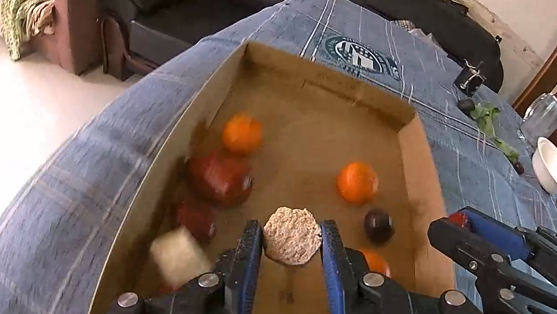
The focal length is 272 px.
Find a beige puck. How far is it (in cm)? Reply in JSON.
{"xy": [293, 240], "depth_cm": 11.5}
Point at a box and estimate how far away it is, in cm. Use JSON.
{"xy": [424, 168], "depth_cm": 23.7}
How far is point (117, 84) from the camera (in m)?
1.173
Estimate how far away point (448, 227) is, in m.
0.127
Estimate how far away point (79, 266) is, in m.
0.111
